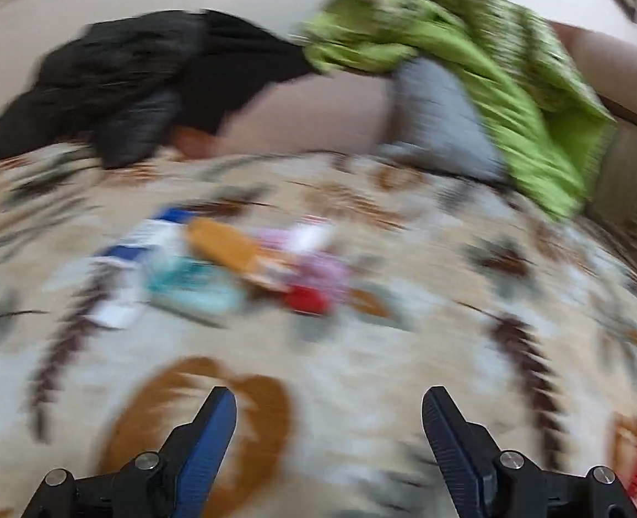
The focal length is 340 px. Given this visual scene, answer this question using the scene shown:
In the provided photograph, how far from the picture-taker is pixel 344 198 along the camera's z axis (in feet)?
1.561

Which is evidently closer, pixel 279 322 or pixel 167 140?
pixel 279 322

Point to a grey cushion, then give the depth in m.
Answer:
[442, 113], 0.619 m

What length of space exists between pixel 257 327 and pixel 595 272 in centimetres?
51.6

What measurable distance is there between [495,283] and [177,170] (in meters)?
0.499

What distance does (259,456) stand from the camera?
6.51 inches

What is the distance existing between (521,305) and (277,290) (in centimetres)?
25.7

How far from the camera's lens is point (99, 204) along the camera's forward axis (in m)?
0.386

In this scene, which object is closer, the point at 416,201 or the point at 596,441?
the point at 596,441

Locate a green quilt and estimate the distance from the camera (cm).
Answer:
(497, 58), 64.9 cm

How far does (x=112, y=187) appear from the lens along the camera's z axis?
0.427 meters

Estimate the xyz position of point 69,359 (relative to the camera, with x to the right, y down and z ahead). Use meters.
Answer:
(-0.187, 0.067, 0.195)

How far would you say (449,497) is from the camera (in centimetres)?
15.1

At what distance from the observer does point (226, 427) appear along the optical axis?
9.9 centimetres

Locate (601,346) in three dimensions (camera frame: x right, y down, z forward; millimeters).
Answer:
(318, 86, 274)

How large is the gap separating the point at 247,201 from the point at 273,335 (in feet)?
0.766

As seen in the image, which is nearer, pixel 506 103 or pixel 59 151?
pixel 59 151

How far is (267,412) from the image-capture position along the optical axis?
0.192 meters

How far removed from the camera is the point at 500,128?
2.066 ft

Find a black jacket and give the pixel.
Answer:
(139, 80)
